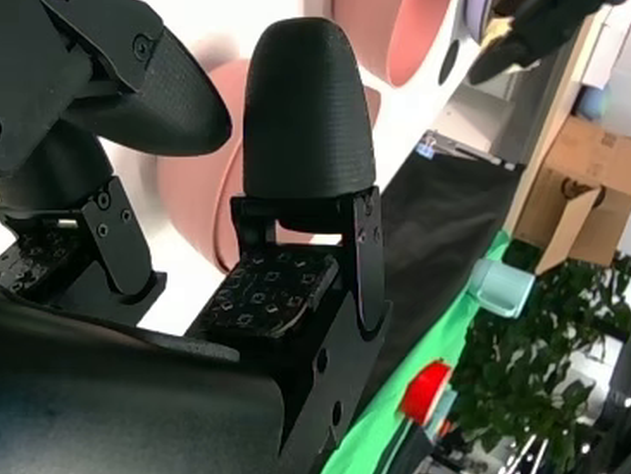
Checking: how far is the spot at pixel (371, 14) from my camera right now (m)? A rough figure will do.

Its depth is about 0.4 m.

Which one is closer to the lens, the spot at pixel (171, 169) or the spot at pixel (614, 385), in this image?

The closer one is the spot at pixel (171, 169).

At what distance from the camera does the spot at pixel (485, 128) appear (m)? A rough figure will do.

Roughly 2.0 m.

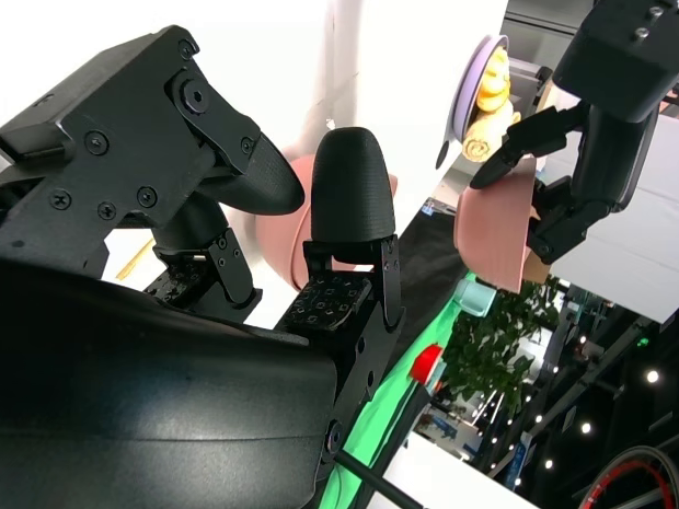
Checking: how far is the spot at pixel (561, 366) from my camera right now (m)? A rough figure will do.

Its depth is about 5.3 m.

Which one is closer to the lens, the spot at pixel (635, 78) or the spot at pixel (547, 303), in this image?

The closer one is the spot at pixel (635, 78).

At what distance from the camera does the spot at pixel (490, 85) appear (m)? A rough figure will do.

Roughly 0.7 m.

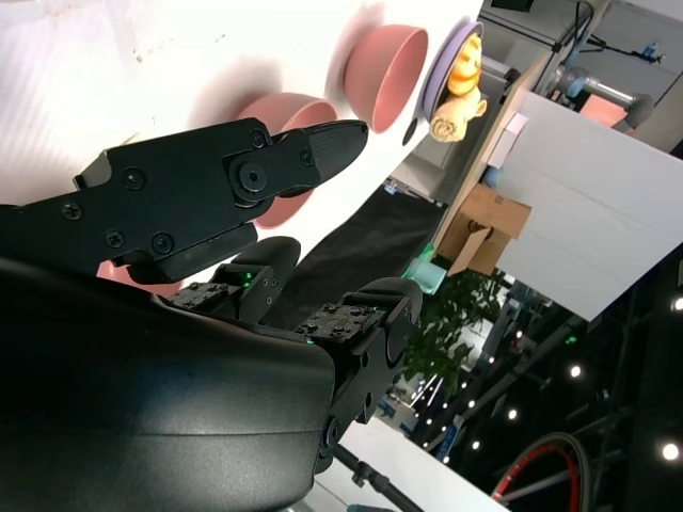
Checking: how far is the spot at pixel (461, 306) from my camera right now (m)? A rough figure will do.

Its depth is about 4.2 m.

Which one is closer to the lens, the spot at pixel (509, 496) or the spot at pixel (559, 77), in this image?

The closer one is the spot at pixel (559, 77).

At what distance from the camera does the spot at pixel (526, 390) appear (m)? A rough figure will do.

Roughly 5.5 m.

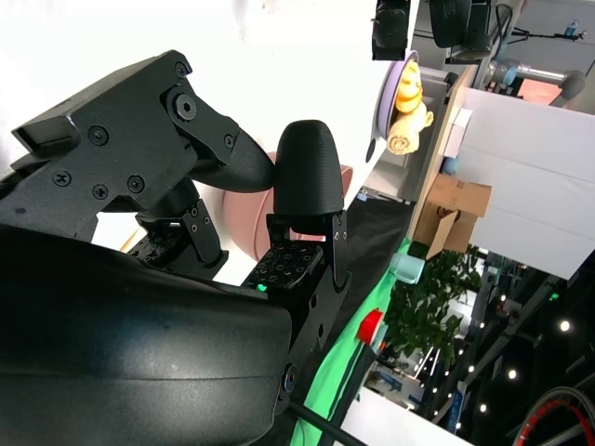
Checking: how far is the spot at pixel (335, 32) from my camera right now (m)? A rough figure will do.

Its depth is about 0.5 m.

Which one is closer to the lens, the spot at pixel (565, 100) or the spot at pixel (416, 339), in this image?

The closer one is the spot at pixel (565, 100).

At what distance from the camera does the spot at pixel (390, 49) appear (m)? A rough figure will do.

Roughly 0.3 m.

